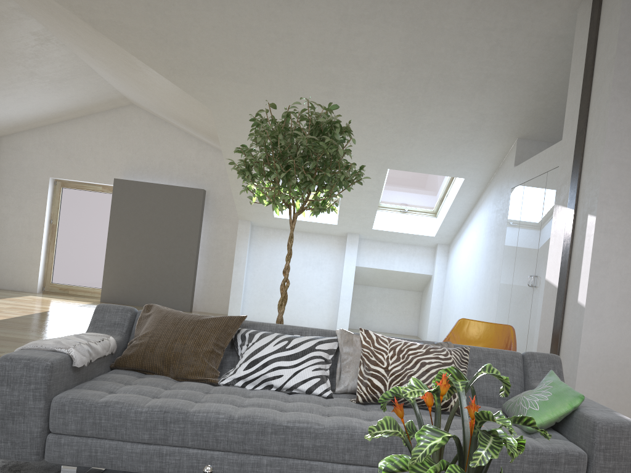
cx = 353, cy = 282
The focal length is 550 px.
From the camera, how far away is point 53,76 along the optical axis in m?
8.32

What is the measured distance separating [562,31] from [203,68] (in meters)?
3.65

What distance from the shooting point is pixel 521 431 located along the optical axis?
92.9 inches

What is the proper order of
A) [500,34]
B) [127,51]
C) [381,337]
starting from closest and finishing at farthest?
[381,337], [500,34], [127,51]

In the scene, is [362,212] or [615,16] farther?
[362,212]

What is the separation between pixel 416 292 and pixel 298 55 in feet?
18.7

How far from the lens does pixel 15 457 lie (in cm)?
207

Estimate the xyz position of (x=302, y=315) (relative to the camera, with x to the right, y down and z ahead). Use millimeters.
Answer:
(-885, 585, 9472)

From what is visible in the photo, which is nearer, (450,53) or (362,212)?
(450,53)

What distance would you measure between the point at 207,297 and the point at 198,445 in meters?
8.43

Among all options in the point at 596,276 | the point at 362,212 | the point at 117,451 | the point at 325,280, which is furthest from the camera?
the point at 325,280

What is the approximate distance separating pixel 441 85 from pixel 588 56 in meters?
1.73

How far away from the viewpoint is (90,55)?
23.9 feet

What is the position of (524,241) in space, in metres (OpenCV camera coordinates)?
(1.83, -0.43, 5.85)

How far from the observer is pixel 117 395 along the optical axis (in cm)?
217

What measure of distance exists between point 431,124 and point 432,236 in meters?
2.97

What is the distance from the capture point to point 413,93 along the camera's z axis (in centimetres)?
595

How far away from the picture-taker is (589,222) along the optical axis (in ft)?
13.4

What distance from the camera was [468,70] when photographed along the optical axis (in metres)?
5.56

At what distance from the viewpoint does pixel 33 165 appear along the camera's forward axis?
10070mm

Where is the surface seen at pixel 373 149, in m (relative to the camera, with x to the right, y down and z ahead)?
(0.26, -1.69, 7.01)

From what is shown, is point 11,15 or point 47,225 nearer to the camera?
point 11,15

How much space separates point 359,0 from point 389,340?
3601mm
